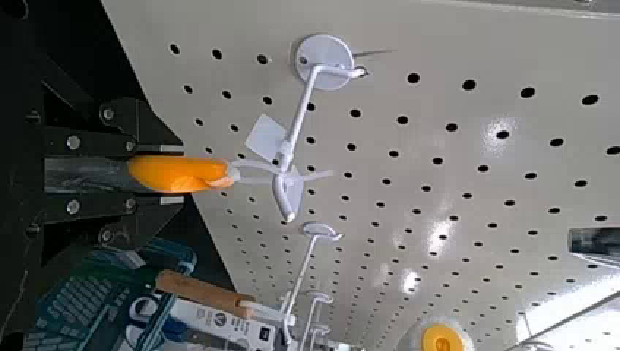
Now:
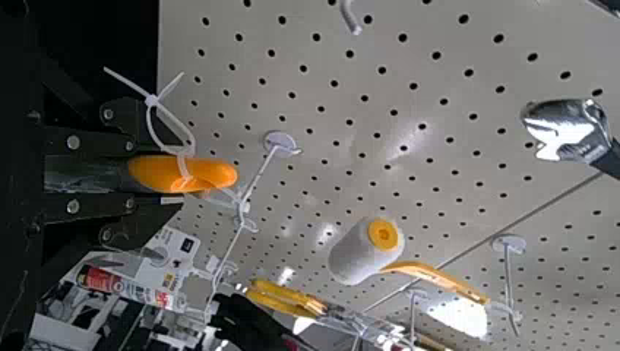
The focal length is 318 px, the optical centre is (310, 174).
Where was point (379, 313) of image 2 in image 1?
out of view
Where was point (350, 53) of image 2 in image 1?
[352, 144]
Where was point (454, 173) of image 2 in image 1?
[531, 233]
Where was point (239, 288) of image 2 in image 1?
[338, 345]
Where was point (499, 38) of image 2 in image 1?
[529, 90]
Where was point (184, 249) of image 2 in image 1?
[263, 338]
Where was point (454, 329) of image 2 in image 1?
out of view
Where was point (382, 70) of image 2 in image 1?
[395, 152]
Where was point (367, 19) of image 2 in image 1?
[356, 111]
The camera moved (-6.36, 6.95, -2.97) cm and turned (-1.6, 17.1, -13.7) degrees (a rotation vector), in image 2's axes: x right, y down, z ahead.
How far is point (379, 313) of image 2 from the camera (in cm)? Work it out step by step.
In image 1: out of view, so can't triangulate
Depth ≈ 57.0 cm
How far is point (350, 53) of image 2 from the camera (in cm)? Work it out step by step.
In image 1: (352, 144)
Lens distortion: small
Corrected for the turn = (352, 144) rotated by (1.6, -17.1, 13.7) degrees = (264, 134)
Parallax in x = 264 − 350 = -86 px
Pixels from centre = 264 − 310 = -46 px
Depth = (focal length × move right − pixels from centre × move ahead) ÷ parallax = (318 × (-6.36) − (-46) × (-2.97)) ÷ (-86) = (-2022.48 − 136.62) ÷ (-86) = -2159.1 ÷ (-86) = 25.1 cm
